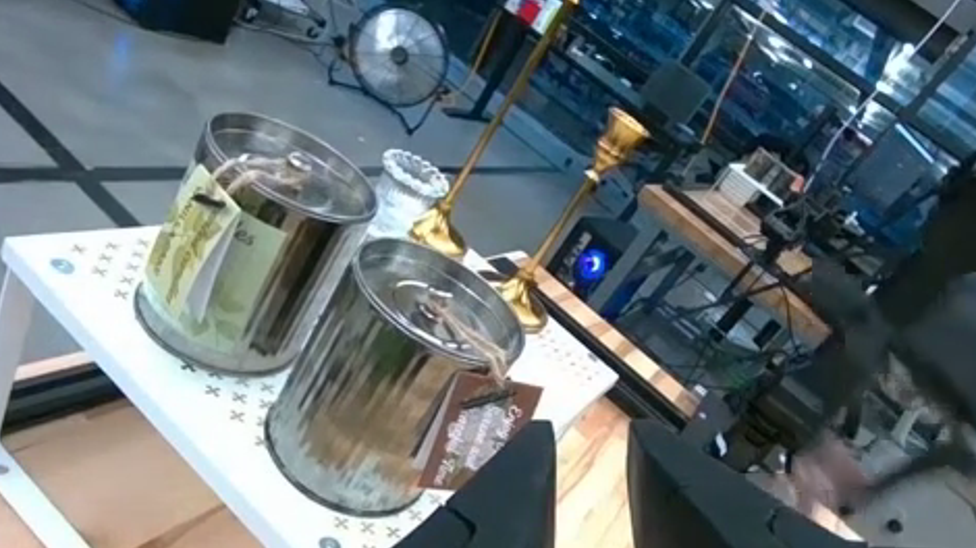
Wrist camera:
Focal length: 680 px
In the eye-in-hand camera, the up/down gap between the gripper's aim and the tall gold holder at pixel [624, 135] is 3.0 cm up.
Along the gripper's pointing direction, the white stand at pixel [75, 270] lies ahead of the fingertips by 18.7 cm.
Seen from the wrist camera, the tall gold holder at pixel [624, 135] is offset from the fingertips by 4.8 cm right.
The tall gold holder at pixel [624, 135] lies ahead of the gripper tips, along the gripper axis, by 36.8 cm.
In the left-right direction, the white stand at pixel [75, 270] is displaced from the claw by 21.1 cm left.
